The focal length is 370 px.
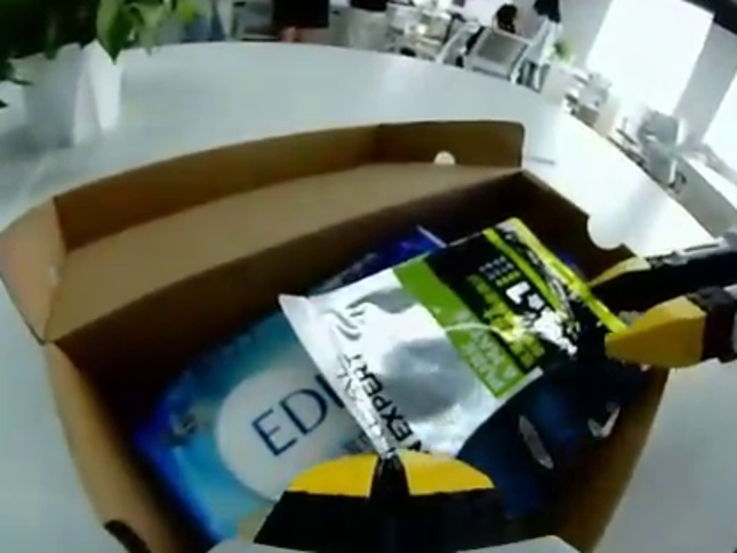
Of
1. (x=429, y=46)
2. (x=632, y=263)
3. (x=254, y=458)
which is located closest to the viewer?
(x=254, y=458)

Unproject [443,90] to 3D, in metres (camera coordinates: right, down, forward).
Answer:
(0.153, -0.394, 0.709)

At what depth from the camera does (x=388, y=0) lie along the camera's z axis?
2299 mm

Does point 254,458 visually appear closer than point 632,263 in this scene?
Yes

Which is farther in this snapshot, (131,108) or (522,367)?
(131,108)

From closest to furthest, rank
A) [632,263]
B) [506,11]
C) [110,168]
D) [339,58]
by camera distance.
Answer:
[632,263] → [110,168] → [339,58] → [506,11]

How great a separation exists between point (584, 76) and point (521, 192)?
5007 millimetres

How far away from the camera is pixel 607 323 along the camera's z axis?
0.554ft

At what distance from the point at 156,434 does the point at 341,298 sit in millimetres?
98

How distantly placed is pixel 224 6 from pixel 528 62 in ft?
8.914

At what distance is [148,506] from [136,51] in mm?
1003

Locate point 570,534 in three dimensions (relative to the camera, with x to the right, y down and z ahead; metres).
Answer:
(0.070, 0.091, 0.093)

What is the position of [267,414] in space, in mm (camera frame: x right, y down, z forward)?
(-40, 54, 136)

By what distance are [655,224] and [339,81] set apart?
612 millimetres

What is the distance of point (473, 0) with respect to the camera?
3.044 metres

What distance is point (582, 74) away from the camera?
3.709m

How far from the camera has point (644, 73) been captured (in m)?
3.497

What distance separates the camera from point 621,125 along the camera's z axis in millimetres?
3658

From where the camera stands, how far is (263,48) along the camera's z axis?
2.436 feet

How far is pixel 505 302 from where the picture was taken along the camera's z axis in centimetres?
16.3

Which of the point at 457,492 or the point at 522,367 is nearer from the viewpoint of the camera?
the point at 457,492

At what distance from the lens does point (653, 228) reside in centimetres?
48.7

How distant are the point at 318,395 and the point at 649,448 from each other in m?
0.248
